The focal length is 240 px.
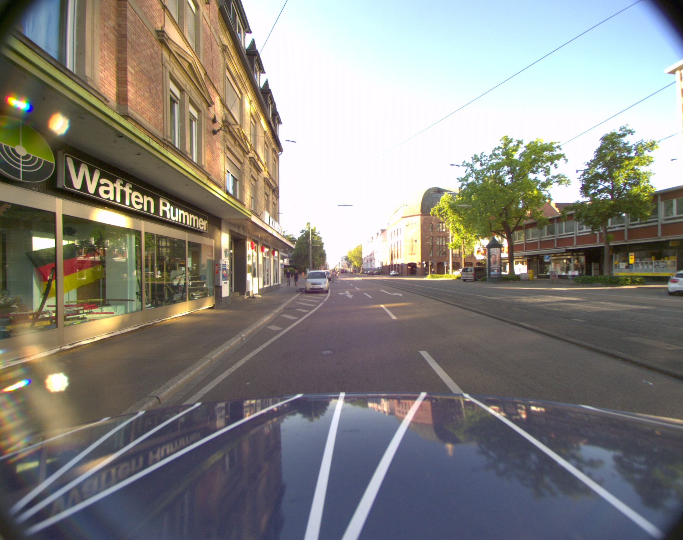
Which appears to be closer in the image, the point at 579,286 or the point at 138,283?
the point at 138,283

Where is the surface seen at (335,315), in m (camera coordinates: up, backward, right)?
(-1.58, -8.88, -0.26)

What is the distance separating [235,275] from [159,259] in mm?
3819

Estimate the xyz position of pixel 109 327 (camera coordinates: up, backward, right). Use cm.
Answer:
(-112, -491, -477)

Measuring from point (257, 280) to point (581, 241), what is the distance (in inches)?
1366

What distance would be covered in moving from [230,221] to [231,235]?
4.27 ft

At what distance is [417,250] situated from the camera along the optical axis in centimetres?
6310

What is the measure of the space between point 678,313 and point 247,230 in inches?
651

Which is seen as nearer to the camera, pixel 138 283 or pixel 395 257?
pixel 138 283

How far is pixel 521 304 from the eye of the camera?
33.2 ft

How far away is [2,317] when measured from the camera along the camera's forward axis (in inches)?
160

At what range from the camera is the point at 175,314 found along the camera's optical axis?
6990 millimetres

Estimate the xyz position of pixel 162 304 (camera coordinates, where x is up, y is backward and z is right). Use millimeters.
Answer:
(-1018, -7670, -5774)

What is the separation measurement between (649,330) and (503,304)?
14.5 ft

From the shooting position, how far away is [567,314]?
7900mm

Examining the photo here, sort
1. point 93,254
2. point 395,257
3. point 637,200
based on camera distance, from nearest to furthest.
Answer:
point 93,254, point 637,200, point 395,257

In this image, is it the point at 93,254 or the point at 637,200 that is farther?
the point at 637,200

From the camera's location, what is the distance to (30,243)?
4.34 m

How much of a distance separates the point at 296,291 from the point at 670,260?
33.4 metres

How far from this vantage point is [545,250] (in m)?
31.6

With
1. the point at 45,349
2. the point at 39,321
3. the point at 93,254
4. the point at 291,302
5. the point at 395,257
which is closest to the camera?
the point at 45,349

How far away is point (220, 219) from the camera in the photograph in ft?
30.7

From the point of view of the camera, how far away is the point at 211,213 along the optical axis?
8436mm
